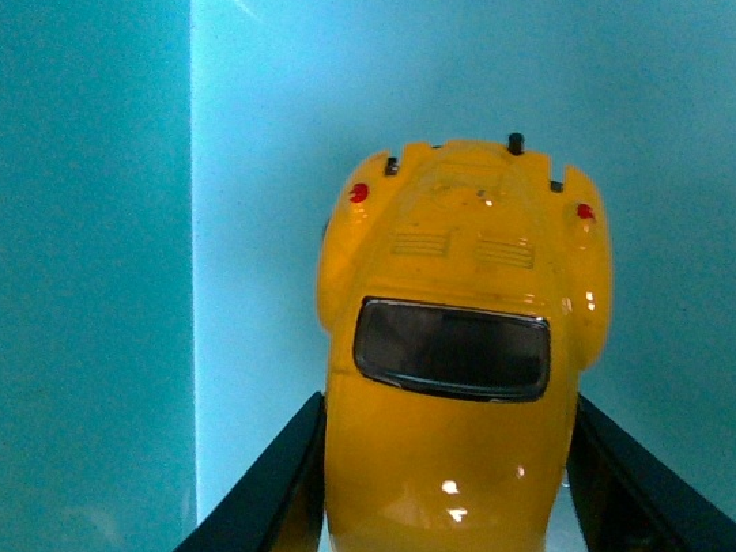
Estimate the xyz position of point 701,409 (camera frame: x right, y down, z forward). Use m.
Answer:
(0.081, 0.033, 0.128)

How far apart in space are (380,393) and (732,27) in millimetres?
134

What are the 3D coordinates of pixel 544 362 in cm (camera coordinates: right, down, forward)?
(2.4, 1.2, 7.2)

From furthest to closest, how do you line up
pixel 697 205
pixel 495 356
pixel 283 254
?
pixel 283 254 > pixel 697 205 > pixel 495 356

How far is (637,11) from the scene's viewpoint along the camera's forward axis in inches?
5.54

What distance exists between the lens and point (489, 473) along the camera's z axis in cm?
7.3

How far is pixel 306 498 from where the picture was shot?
73 millimetres

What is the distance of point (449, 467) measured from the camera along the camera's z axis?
0.073 metres

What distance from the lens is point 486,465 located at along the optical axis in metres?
0.073

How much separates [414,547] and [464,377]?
0.026 metres

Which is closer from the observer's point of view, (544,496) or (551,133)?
(544,496)

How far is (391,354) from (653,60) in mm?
117

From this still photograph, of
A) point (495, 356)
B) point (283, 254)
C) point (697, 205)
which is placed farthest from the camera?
point (283, 254)

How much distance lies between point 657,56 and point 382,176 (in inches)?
3.86

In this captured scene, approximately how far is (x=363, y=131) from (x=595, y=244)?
9.6cm

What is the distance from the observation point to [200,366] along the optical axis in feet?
0.536

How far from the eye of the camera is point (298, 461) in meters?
0.071

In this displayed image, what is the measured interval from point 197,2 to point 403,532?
0.165 m

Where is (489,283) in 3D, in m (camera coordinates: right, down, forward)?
(0.016, 0.001, 0.073)

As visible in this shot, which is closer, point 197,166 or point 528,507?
point 528,507

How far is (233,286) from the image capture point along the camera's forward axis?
0.165 m

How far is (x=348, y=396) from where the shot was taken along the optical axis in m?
0.076
